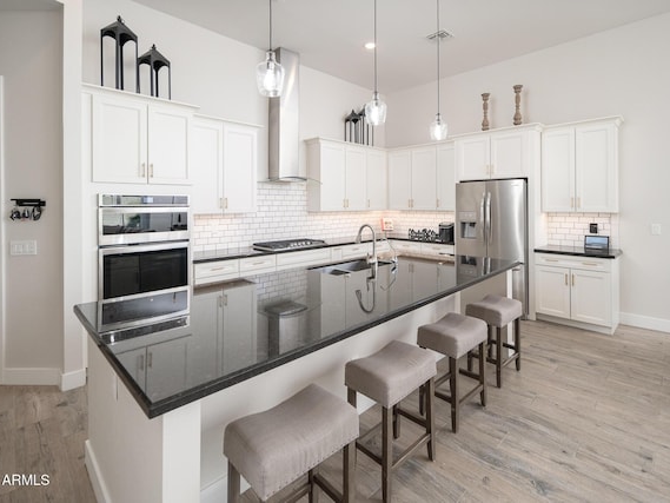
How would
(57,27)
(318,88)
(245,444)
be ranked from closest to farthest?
(245,444) < (57,27) < (318,88)

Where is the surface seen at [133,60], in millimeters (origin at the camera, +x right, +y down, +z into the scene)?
(-2103, -1995, 4014)

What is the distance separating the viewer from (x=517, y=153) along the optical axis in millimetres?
4935

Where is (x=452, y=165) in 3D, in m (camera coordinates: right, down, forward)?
(1.80, -1.31, 5.77)

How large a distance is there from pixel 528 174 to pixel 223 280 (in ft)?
13.1

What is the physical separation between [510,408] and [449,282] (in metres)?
1.15

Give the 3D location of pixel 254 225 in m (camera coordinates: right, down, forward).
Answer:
(-1.07, -0.35, 5.13)

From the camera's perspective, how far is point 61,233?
3201 mm

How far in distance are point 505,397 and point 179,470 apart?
8.33ft

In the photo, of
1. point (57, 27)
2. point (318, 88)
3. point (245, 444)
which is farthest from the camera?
point (318, 88)

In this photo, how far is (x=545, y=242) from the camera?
517 cm

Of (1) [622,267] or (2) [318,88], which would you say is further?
(2) [318,88]

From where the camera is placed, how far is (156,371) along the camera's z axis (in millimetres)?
1185

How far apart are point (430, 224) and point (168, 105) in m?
4.46

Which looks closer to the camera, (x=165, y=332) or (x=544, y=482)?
(x=165, y=332)

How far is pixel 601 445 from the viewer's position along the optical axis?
7.60ft

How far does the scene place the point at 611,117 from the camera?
4.36m

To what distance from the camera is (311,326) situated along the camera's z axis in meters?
1.59

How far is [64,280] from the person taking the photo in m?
3.13

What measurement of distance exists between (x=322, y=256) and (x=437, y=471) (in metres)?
3.42

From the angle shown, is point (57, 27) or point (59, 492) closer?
point (59, 492)

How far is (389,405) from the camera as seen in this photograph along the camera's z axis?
5.88 feet

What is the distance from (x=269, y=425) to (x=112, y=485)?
94 centimetres
